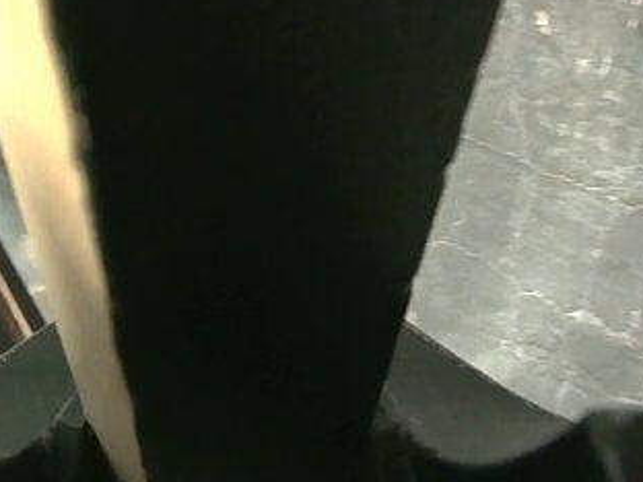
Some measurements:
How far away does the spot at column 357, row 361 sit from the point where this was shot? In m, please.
0.069 m or so.
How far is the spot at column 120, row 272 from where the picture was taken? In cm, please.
I'd say 5.1 cm.
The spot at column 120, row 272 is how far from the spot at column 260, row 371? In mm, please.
Looks like 17 mm.
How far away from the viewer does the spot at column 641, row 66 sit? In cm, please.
The spot at column 641, row 66 sits about 18.4 cm away.
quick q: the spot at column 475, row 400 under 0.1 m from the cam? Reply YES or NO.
YES.
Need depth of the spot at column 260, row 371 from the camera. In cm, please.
6.4 cm, roughly.
